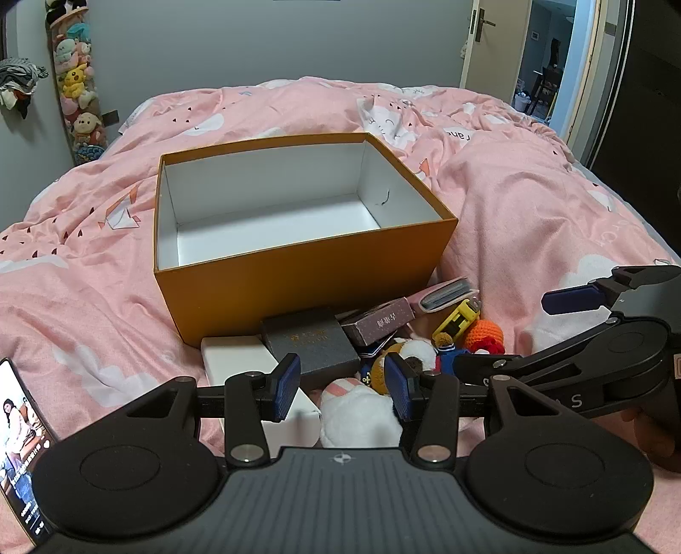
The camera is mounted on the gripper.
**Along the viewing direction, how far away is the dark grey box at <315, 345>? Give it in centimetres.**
28.5 cm

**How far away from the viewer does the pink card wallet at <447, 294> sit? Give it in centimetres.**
29.3 cm

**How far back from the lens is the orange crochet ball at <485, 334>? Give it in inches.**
10.6 in

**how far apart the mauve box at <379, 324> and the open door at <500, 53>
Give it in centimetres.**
238.4 cm

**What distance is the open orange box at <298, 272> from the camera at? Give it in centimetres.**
28.1 cm

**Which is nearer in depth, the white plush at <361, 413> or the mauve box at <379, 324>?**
The white plush

